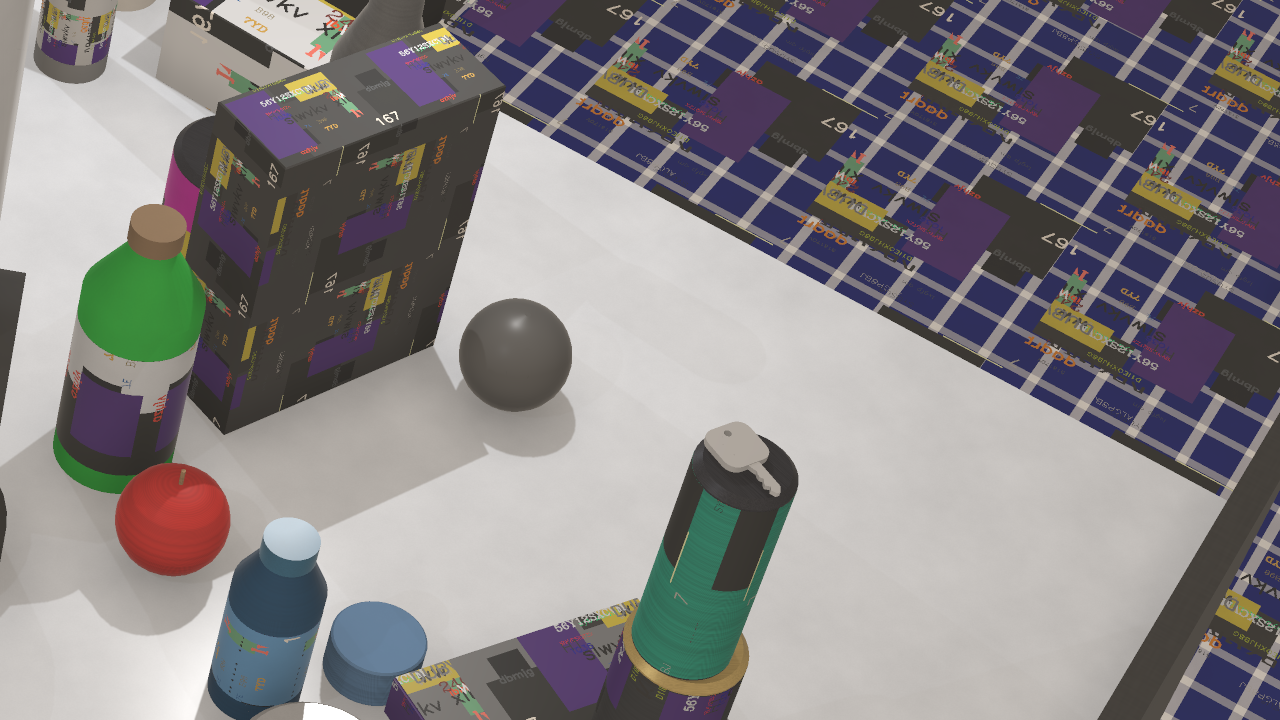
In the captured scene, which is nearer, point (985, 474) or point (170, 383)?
point (170, 383)

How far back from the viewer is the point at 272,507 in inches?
80.83

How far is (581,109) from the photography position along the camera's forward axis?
3.655 metres

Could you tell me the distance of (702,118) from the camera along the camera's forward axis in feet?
12.110

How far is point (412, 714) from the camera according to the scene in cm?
193.9

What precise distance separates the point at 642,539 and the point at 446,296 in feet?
0.616

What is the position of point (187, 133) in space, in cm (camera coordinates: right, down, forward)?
(-26.0, -13.0, 209.4)

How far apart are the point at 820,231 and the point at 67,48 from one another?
1462 mm

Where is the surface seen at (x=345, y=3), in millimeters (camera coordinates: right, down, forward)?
(-292, -354, 3613)

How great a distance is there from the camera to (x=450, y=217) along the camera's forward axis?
82.39 inches

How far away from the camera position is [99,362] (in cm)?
196.8

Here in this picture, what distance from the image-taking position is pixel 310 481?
6.806 feet

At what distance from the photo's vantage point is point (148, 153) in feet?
7.348

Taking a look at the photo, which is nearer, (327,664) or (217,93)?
(327,664)

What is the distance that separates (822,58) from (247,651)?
2.005 m

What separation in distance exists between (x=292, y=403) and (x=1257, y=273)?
1822mm

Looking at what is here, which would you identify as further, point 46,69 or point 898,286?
point 898,286
